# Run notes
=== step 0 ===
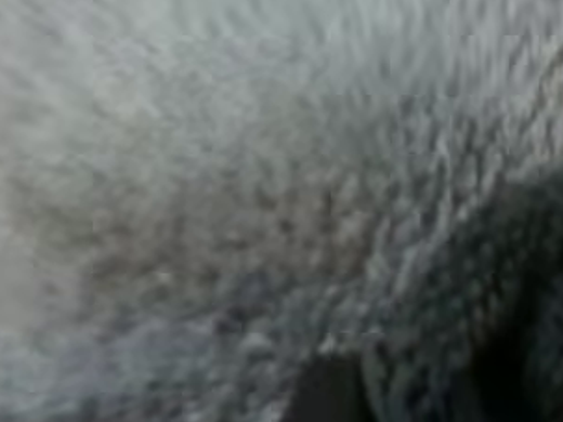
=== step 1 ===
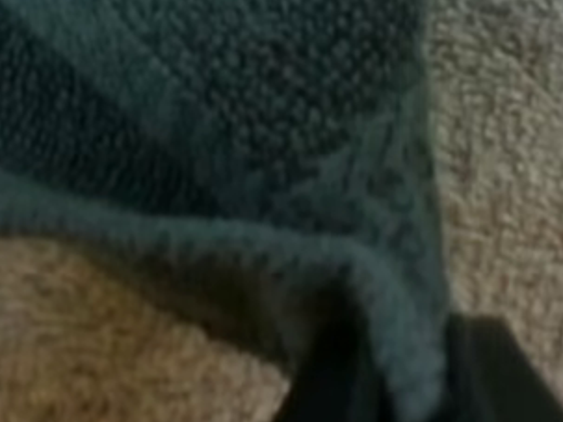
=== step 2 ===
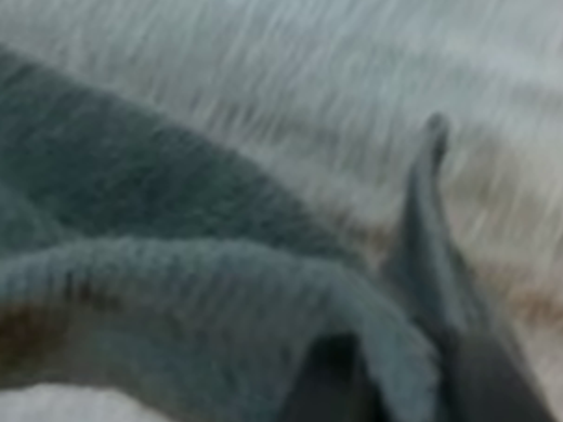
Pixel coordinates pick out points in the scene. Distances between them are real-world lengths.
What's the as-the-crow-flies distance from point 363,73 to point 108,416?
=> 16.7 cm
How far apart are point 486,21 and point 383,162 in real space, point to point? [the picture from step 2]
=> 6.6 cm
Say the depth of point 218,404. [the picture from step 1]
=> 16.1 cm
